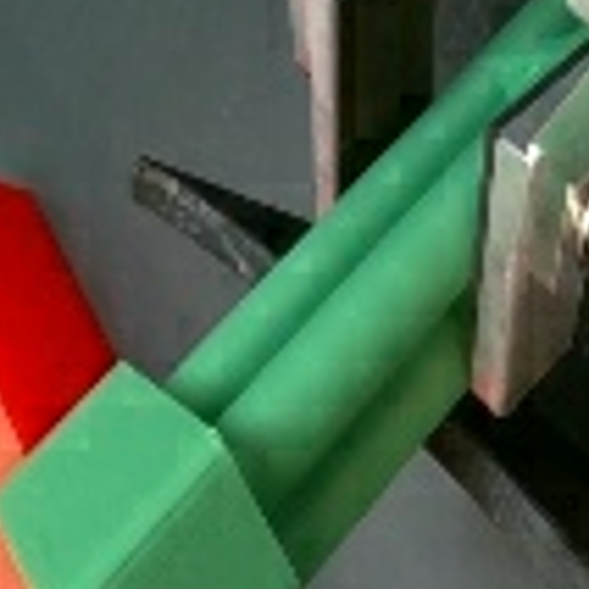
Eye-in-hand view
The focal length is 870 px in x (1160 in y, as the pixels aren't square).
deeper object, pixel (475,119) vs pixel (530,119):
pixel (475,119)
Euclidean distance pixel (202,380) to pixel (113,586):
36 mm
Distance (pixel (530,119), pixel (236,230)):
71 mm
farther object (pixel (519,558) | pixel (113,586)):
pixel (519,558)
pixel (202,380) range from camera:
127 mm
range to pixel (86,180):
306 mm
